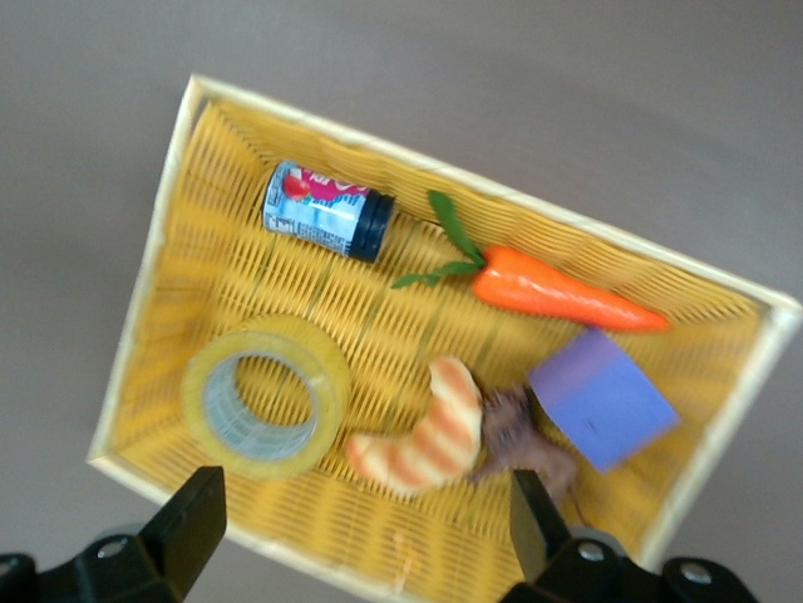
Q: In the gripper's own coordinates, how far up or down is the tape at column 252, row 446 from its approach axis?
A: Shift 2.7 inches down.
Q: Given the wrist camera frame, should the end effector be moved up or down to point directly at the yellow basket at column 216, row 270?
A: Direction: up.
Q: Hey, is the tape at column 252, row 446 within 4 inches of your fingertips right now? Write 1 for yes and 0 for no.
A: 0
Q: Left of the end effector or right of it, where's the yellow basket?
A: It's left for the yellow basket.
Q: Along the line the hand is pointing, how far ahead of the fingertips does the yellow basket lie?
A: Approx. 8.3 inches.
